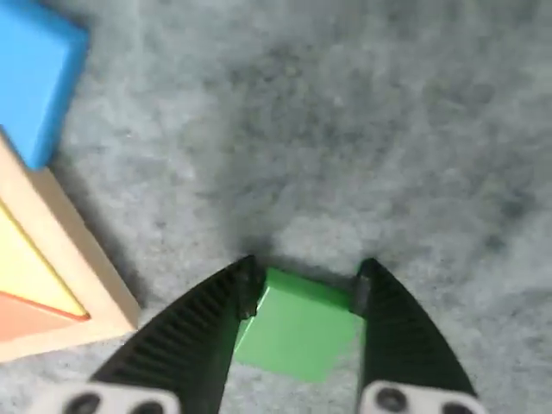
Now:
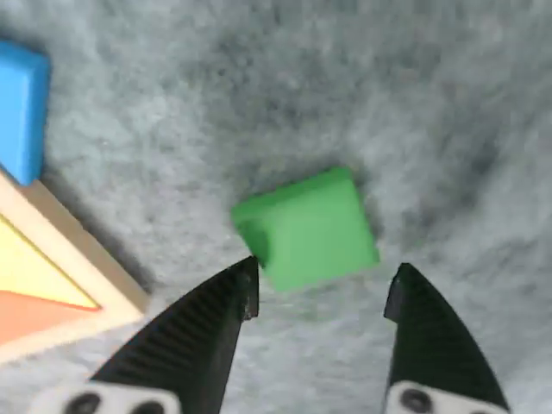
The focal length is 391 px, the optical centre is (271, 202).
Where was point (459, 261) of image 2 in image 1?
[469, 308]
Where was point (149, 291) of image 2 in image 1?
[143, 304]
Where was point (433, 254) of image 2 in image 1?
[447, 295]
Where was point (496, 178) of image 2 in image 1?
[521, 226]
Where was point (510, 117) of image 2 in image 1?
[545, 166]
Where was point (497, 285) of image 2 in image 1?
[502, 337]
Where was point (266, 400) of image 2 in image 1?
out of view
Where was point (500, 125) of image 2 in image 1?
[534, 173]
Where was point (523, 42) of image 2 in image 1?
out of view
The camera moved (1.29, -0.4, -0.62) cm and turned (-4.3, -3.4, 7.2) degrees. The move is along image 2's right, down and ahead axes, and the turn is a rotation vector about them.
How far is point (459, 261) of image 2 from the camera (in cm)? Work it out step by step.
Match in image 1: (469, 308)
Lens distortion: small
With the camera's turn undone = (469, 308) rotated by (4.3, 3.4, -7.2) degrees = (506, 253)
Parallax in x = 506 - 459 = 47 px
Pixels from centre = 506 - 271 = 235 px
Depth = (focal length * move right - pixels from centre * move ahead) / parallax = (391 * 1.29 - 235 * (-0.62)) / 47 = (504.39 - (-145.7)) / 47 = 650.09 / 47 = 13.8 cm
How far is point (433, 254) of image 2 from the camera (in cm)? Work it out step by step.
Match in image 1: (447, 295)
Lens distortion: small
With the camera's turn undone = (447, 295) rotated by (4.3, 3.4, -7.2) degrees = (482, 242)
Parallax in x = 482 - 433 = 49 px
Pixels from centre = 482 - 271 = 211 px
Depth = (focal length * move right - pixels from centre * move ahead) / parallax = (391 * 1.29 - 211 * (-0.62)) / 49 = (504.39 - (-130.82)) / 49 = 635.21 / 49 = 13.0 cm
